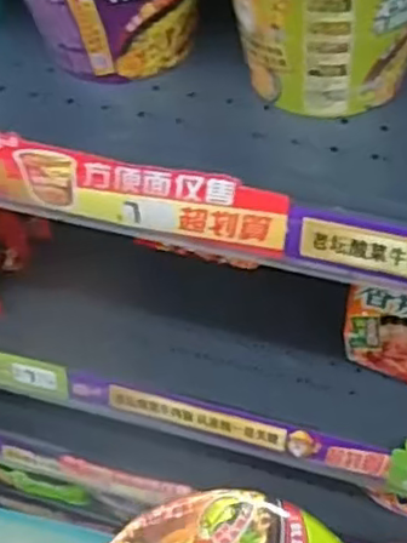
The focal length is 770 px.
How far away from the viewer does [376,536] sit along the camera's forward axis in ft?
2.734

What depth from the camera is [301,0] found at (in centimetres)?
40.9

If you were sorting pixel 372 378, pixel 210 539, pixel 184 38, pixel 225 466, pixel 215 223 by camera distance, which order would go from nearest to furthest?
pixel 210 539
pixel 215 223
pixel 184 38
pixel 372 378
pixel 225 466

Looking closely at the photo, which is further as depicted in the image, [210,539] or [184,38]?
[184,38]

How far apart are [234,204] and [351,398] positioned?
0.303 meters

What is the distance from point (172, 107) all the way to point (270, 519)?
0.283m

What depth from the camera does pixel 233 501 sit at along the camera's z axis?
31.9 cm

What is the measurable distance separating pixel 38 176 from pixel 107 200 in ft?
0.147

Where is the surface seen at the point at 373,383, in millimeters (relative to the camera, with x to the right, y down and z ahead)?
(153, 101, 676)

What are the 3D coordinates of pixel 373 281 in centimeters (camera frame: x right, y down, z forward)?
(9.9, 0.6, 44.3)

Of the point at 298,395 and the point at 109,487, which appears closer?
the point at 298,395

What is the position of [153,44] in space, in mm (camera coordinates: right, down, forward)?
(-30, -140, 496)

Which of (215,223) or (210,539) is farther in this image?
(215,223)

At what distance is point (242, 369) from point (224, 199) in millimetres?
304

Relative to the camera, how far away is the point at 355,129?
47.2cm

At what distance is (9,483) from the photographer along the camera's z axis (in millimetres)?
1136

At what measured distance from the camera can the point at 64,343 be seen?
0.750m

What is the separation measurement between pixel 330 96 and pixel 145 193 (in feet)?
0.404

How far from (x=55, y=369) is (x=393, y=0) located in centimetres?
46.2

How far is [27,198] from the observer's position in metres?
0.495

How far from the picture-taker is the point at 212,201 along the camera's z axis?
44.7 cm

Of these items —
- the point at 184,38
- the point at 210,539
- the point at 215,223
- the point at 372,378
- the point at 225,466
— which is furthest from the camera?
the point at 225,466

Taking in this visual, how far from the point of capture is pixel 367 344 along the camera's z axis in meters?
0.666
